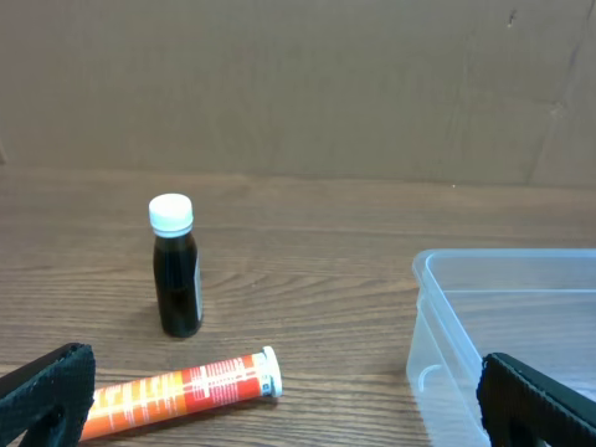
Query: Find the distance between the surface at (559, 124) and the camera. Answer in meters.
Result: 0.590 m
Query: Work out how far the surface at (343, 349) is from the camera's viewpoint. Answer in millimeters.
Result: 323 mm
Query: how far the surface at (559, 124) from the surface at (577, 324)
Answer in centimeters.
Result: 39.5 cm
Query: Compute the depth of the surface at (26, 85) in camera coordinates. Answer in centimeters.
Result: 54.6 cm
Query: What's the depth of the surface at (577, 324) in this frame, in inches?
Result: 12.1 in
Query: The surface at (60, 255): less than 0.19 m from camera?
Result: No
